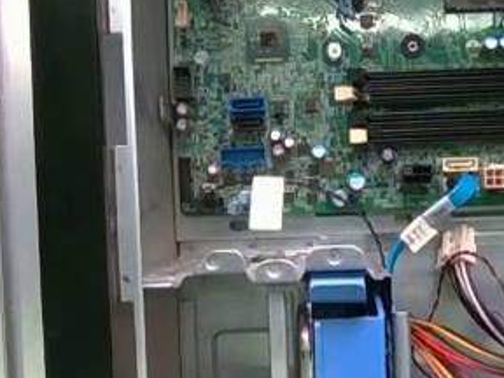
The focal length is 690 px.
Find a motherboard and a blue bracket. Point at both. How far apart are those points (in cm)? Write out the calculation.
Motherboard: at (380, 41), depth ≈ 34.5 cm
Blue bracket: at (350, 345), depth ≈ 20.6 cm
Offset in the image plane ≈ 12.9 cm
Depth offset = 34.5 - 20.6 = 13.9 cm
Straight-line distance = √(offset in the image plane² + depth offset²) = √(12.9² + 13.9²) = 19.0 cm
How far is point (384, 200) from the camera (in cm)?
34.6
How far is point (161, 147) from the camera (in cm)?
33.1
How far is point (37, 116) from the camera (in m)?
0.191
